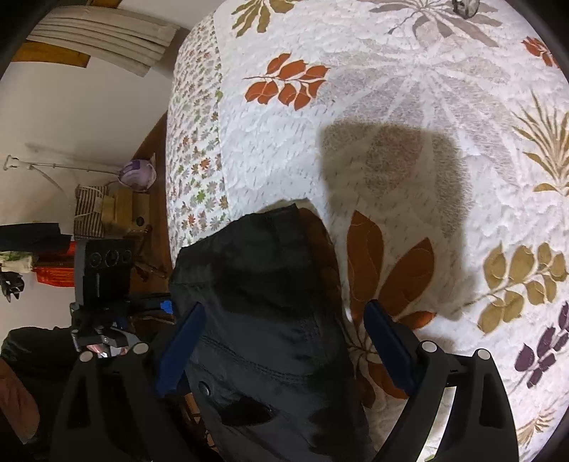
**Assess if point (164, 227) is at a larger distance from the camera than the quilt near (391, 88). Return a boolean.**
true

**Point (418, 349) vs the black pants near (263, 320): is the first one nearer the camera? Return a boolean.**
true

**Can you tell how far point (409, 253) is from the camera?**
0.114 m

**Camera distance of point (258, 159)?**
0.173 m

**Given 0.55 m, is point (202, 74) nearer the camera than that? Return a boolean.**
true

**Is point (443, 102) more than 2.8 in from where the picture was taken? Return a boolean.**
true

